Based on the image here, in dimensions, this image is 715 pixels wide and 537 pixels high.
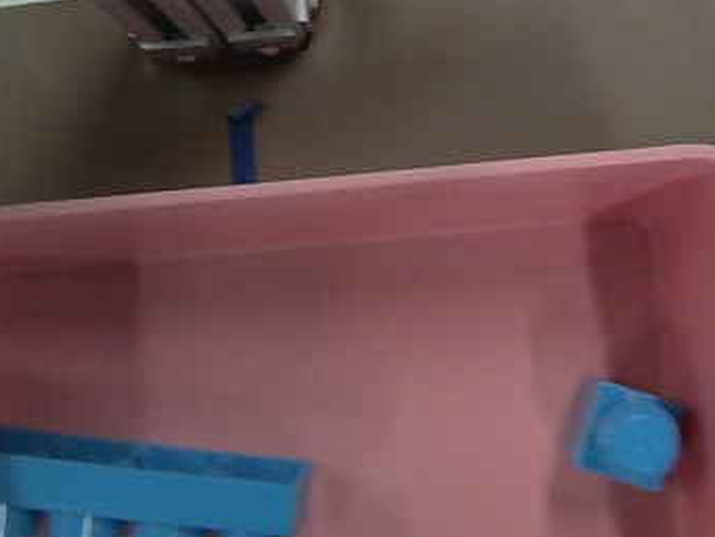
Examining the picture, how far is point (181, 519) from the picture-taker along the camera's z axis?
0.36 meters

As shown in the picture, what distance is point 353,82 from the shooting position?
1.299 feet

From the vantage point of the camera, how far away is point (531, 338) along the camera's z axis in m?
0.38

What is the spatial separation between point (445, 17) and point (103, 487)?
22.2cm

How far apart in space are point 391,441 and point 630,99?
167mm

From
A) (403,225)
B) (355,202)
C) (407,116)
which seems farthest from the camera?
(407,116)

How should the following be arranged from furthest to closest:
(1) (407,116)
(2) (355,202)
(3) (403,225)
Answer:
(1) (407,116) → (3) (403,225) → (2) (355,202)

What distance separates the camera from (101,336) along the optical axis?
403 mm

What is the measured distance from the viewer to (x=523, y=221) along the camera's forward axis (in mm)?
375

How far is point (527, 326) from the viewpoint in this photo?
0.38 meters

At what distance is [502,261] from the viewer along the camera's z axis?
0.38 meters

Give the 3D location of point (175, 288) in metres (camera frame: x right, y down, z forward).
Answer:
(-0.072, 0.008, 0.400)

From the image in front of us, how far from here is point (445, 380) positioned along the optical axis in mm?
385

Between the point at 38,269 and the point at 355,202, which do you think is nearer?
the point at 355,202

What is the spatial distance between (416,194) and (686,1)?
162 mm

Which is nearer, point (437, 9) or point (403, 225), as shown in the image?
point (403, 225)

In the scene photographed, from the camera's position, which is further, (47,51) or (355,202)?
(47,51)

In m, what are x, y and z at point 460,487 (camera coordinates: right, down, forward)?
(0.040, 0.085, 0.382)

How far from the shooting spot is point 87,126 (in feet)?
1.34

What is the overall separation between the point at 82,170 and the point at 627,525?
259 mm

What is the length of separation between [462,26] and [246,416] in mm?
179

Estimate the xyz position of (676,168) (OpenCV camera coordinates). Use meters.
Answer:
(0.098, -0.031, 0.290)

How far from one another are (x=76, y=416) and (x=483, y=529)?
0.17 meters
